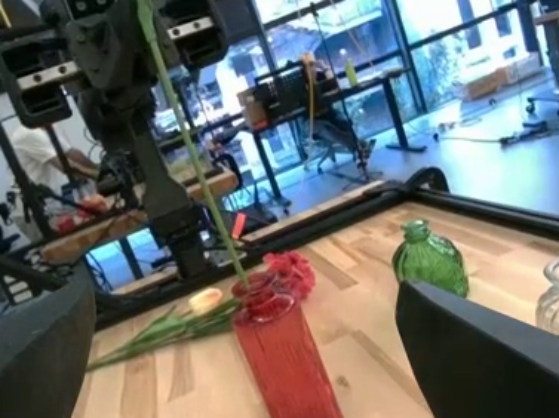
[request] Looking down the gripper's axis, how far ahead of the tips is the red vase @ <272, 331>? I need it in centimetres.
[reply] 19.2 cm
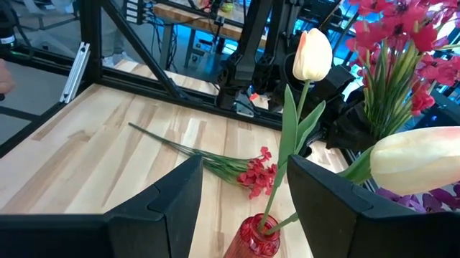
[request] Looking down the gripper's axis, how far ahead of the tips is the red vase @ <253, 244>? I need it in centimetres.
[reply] 10.4 cm
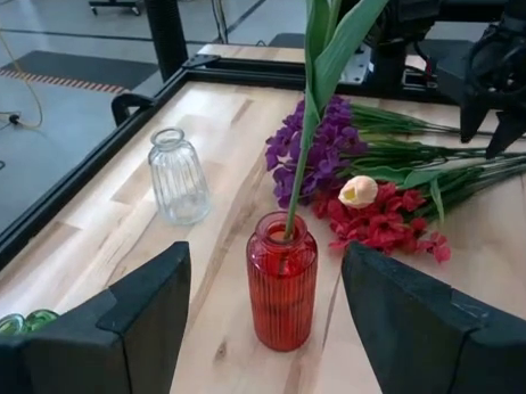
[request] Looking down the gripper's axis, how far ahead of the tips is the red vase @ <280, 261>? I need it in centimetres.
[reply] 12.1 cm
